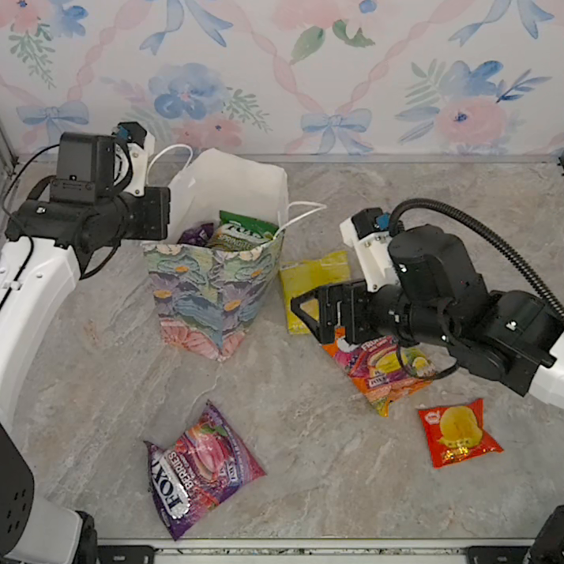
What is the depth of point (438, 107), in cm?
118.0
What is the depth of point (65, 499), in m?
0.819
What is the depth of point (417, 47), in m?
1.069
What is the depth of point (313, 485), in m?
0.833
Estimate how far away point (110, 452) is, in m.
0.858
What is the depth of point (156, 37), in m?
1.055
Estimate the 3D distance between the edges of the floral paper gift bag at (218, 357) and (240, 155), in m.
0.320
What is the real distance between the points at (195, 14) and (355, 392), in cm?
68.5
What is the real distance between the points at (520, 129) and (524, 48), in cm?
20.6
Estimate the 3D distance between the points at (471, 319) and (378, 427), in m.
0.382
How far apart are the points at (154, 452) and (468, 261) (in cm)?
52.3
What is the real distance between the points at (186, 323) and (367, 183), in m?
0.492
